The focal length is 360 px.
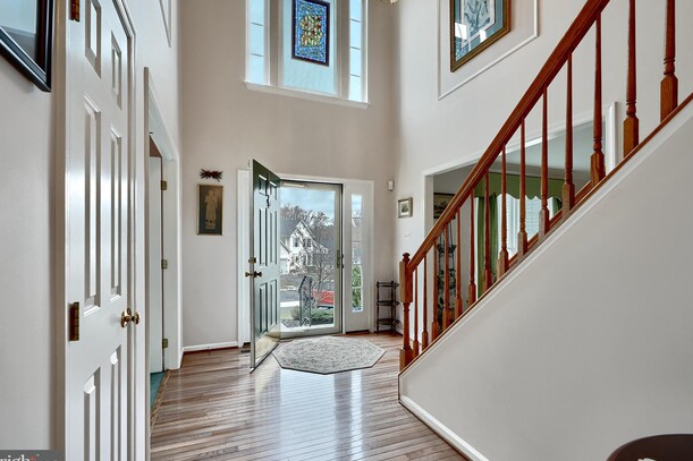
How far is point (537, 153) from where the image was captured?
14.0 feet

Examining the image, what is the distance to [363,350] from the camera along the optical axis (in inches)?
156

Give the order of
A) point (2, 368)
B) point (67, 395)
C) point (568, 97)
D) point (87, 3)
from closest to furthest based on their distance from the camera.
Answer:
1. point (2, 368)
2. point (67, 395)
3. point (87, 3)
4. point (568, 97)

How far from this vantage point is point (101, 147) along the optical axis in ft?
3.85

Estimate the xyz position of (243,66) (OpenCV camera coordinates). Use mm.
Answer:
(-1194, -1905, 4239)

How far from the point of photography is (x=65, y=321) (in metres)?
0.86

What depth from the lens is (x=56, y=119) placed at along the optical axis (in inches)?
33.3

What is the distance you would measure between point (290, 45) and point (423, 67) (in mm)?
1650

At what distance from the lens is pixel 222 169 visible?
4.08 m

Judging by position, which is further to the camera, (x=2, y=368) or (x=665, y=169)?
(x=665, y=169)

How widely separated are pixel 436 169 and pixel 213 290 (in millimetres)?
2793

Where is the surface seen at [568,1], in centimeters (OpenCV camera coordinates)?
(159, -164, 261)

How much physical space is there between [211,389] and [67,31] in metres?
2.76

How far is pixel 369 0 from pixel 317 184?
2528 mm

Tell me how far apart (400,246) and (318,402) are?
2461mm

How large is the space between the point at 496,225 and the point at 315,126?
3.10 m

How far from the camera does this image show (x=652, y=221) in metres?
1.22

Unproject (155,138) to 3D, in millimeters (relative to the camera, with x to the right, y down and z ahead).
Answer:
(-1397, -674, 2681)

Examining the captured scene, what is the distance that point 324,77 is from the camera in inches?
185

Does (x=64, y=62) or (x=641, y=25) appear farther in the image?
(x=641, y=25)

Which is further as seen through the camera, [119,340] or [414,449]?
[414,449]

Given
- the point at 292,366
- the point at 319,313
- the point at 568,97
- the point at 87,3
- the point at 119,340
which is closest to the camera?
the point at 87,3

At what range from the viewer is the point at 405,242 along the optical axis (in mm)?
4618
